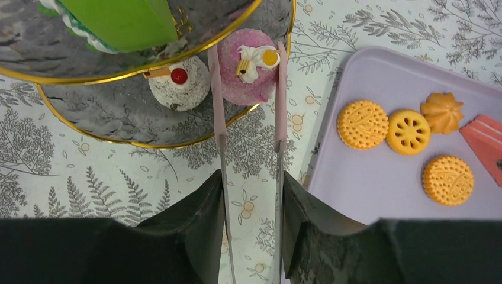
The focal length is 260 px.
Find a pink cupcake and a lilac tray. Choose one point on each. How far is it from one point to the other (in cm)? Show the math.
Pink cupcake: pixel (257, 86), depth: about 15.0 cm
Lilac tray: pixel (366, 181), depth: about 25.0 cm
Difference in the image plane: about 13.0 cm
Depth difference = 25.0 - 15.0 = 10.0 cm
Total distance = sqrt(difference in the image plane^2 + depth difference^2) = sqrt(13.0^2 + 10.0^2) = 16.4 cm
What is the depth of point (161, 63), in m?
0.109
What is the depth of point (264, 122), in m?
0.250
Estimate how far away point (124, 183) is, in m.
0.237
